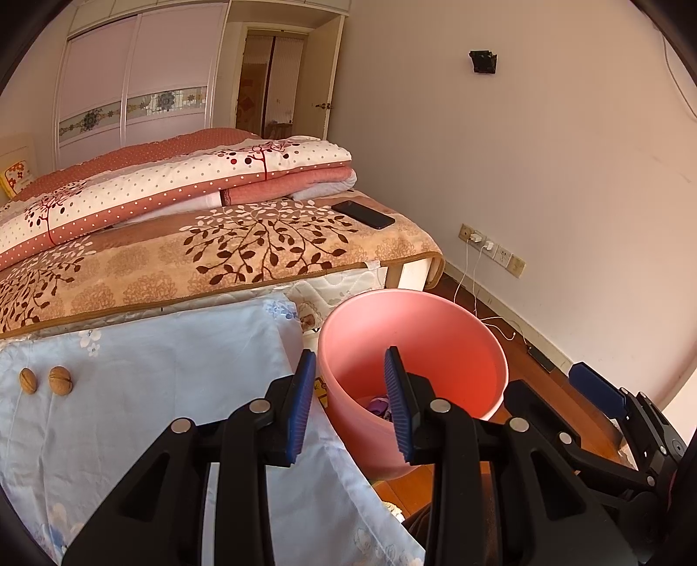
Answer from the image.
- depth reading for the light blue cloth @ [166, 375]: 9 in
- pink bucket (x, y): [436, 344]
- which nearer the leaf-pattern blanket @ [218, 261] vs the spot at [273, 221]: The leaf-pattern blanket @ [218, 261]
- measured depth of the black phone @ [364, 214]: 25 in
